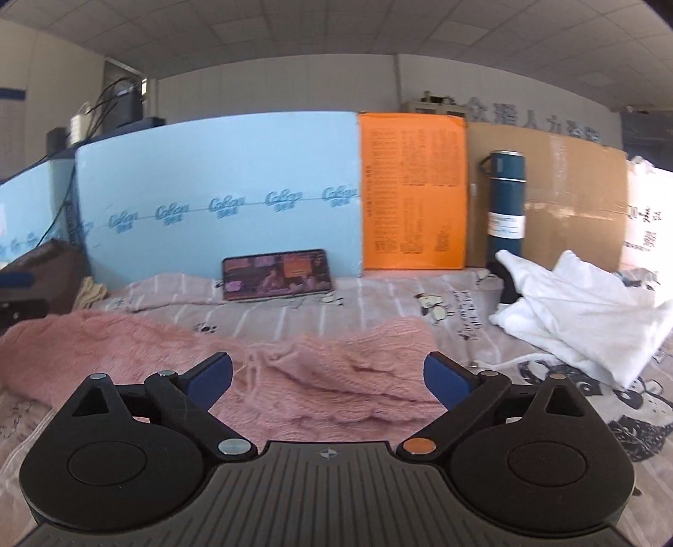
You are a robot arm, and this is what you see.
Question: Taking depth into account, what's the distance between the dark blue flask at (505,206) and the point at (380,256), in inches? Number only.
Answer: 9.4

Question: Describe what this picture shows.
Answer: A gripper faces a surface covered with a cartoon-print sheet, holding a fluffy pink cloth, a phone with a lit screen, a dark blue bottle and a crumpled white cloth, with blue, orange and brown panels behind.

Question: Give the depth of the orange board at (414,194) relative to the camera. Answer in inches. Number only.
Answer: 20.3

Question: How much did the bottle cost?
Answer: Can't tell from the photo.

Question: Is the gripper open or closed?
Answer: Open.

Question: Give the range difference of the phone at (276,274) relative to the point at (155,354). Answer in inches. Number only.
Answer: 8.0

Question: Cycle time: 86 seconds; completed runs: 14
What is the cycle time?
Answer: The cycle time is 86 seconds.

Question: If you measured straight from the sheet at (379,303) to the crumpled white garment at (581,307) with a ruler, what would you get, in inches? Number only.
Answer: 9.7

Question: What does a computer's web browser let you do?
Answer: It lets you open and view websites.

